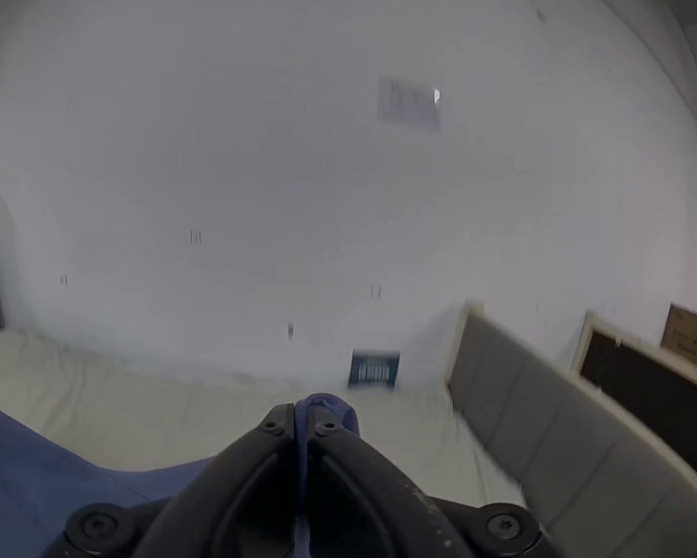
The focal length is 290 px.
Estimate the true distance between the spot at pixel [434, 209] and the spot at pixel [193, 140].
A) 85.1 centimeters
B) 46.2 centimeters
A) 85.1 centimeters
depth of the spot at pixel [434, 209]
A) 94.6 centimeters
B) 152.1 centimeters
A) 94.6 centimeters
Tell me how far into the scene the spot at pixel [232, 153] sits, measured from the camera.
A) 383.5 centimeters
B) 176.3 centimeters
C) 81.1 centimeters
C) 81.1 centimeters
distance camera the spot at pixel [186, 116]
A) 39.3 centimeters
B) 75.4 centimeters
B) 75.4 centimeters
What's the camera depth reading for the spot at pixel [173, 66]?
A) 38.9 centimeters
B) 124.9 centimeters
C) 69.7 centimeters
C) 69.7 centimeters
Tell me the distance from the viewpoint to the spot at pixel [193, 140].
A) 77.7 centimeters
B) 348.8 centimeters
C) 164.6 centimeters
A) 77.7 centimeters
